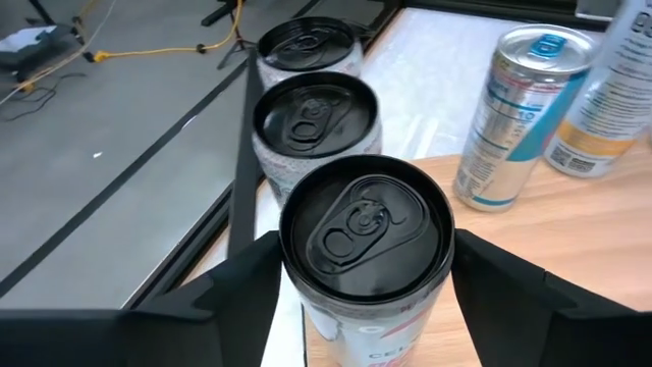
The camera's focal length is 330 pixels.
**How far off is the black-topped silver can @ x=368, y=224 from the hand's fingertips?**
1.1 cm

